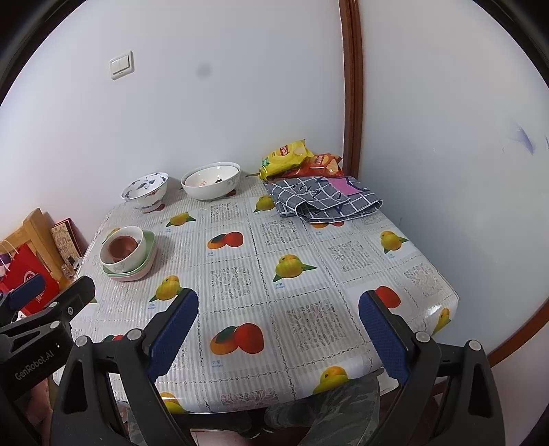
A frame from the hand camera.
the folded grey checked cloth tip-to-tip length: 28.4 centimeters
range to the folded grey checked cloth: 54.2 centimeters
